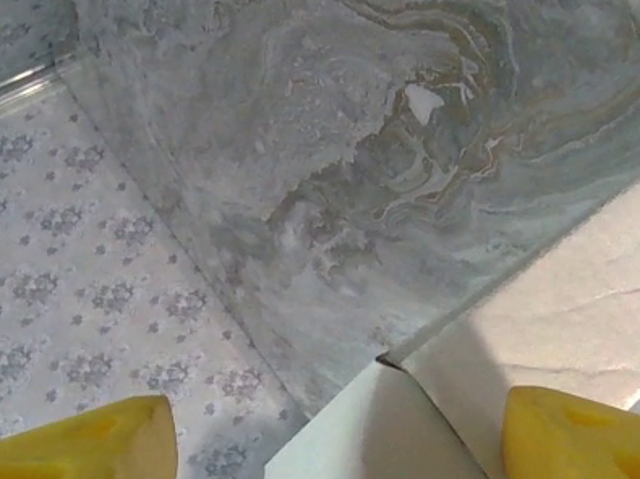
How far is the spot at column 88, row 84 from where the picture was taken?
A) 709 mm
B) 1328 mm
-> A) 709 mm
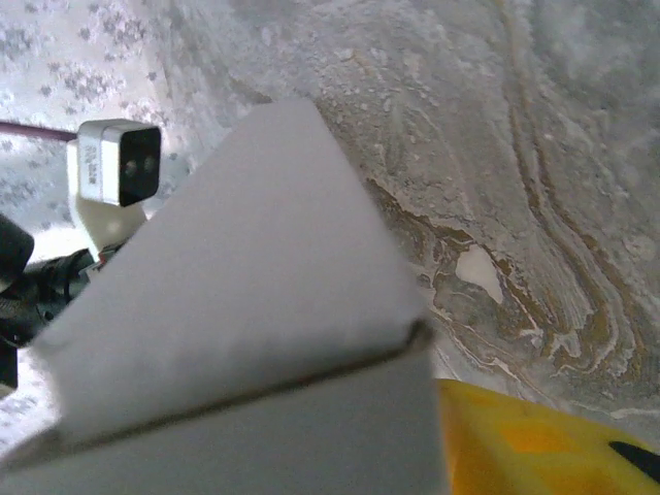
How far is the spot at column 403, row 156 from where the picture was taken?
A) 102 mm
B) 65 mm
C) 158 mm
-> C) 158 mm
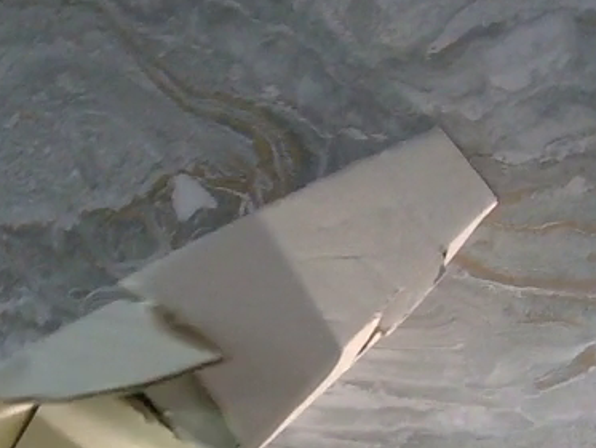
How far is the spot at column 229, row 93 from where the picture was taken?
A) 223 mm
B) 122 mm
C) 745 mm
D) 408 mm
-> A) 223 mm
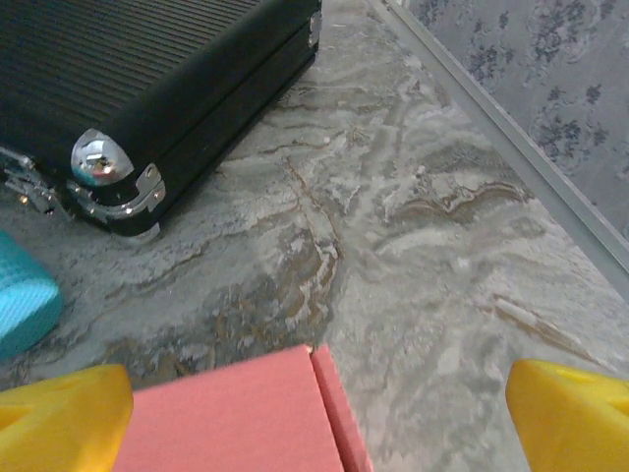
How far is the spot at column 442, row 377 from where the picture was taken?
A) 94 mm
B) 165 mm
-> B) 165 mm
